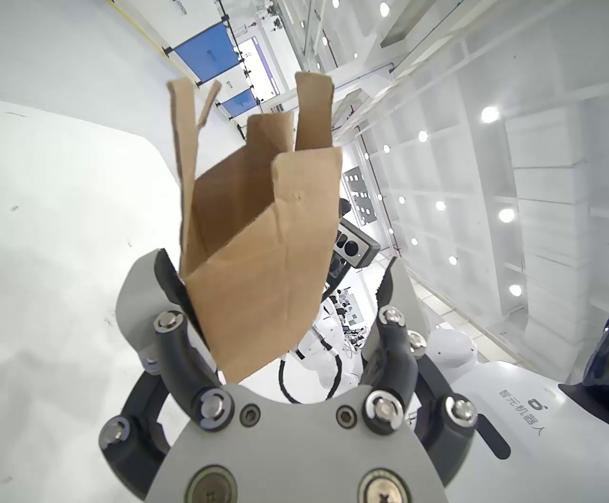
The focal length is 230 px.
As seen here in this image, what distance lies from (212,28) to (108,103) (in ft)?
9.474

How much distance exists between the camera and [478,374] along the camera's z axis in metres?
0.399

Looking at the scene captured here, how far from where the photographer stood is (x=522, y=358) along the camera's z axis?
441.3 centimetres

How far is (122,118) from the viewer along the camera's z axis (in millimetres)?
1672

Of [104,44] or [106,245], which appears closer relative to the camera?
[106,245]

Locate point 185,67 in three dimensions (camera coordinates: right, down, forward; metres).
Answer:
(-1.898, -3.243, 3.702)

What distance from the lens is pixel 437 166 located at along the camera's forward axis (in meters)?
4.587

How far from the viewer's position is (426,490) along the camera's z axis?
45mm

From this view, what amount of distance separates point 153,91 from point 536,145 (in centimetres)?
485.8

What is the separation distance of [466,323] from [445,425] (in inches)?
279.06

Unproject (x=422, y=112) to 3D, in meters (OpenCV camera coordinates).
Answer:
(2.491, -2.853, 4.334)

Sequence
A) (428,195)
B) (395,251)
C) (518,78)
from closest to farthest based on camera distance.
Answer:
(518,78), (428,195), (395,251)

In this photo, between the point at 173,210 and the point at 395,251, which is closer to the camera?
the point at 173,210

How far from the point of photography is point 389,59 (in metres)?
4.287

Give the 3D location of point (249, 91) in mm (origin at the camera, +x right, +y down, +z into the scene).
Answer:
(-1090, -3842, 5146)

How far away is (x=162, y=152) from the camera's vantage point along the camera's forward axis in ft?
6.783

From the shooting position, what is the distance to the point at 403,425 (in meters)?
0.055

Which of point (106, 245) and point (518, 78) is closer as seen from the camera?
point (106, 245)

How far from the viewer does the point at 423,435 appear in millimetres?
66

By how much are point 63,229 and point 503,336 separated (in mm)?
6813

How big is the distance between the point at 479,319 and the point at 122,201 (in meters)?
6.964

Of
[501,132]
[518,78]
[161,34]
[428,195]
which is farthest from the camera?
[428,195]

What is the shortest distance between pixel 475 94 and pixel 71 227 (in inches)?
194.13
